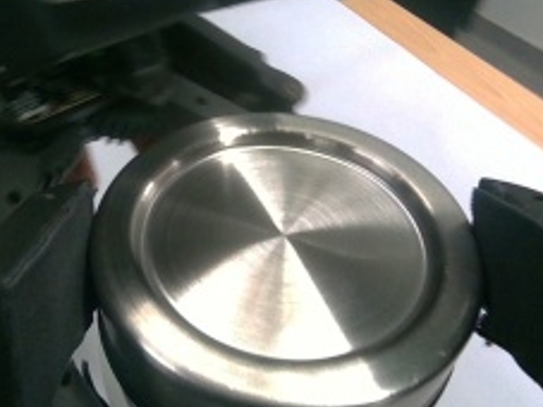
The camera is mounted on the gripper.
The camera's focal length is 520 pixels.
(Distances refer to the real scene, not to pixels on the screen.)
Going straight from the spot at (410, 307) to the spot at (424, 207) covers 2.2 cm.
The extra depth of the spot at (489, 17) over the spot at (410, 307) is 171.6 cm.
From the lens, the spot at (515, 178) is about 43.7 cm away.
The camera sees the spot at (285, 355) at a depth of 7.9 cm.
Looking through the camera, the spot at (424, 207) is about 10.0 cm away.
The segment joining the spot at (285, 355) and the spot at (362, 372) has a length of 1.1 cm.
